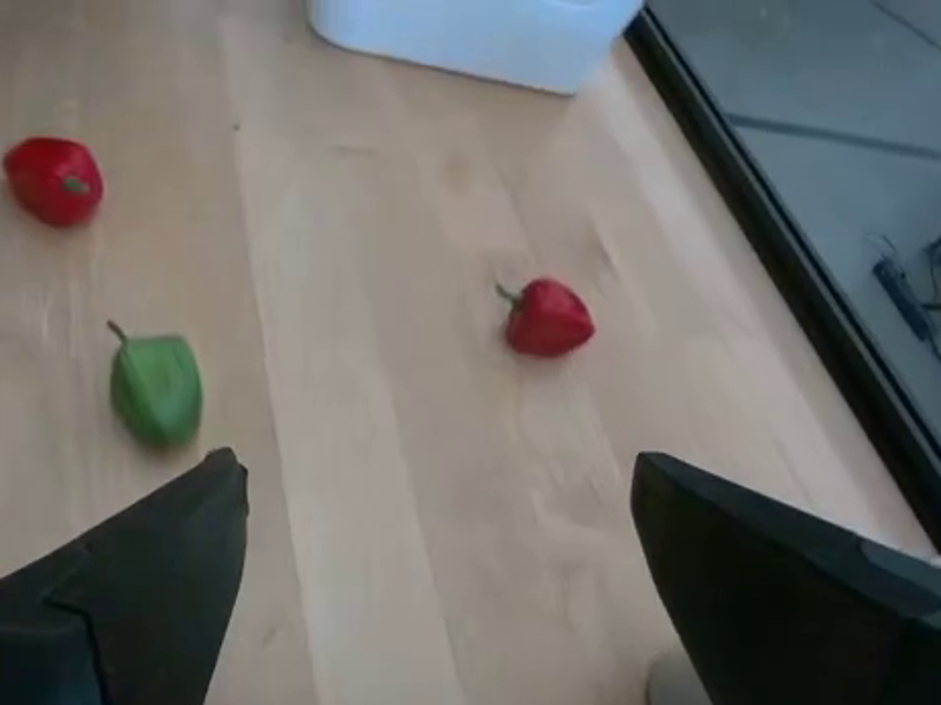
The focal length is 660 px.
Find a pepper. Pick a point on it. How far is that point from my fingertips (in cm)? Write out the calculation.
Where the fingertips would meet: at (447, 481), depth ≈ 10.9 cm
Pepper: at (551, 326), depth ≈ 27.9 cm
Forward = object depth - fingertip depth = 27.9 - 10.9 = 17.0 cm
Right of the fingertips ≈ 6.1 cm
Down from the fingertips ≈ -3.6 cm
Straight-line distance = sqrt(forward^2 + right^2 + down^2) = sqrt(17.0^2 + 6.1^2 + (-3.6)^2) = 18.4 cm
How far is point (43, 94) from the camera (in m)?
0.286
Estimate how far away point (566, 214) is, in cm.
35.2
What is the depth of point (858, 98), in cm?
257.3
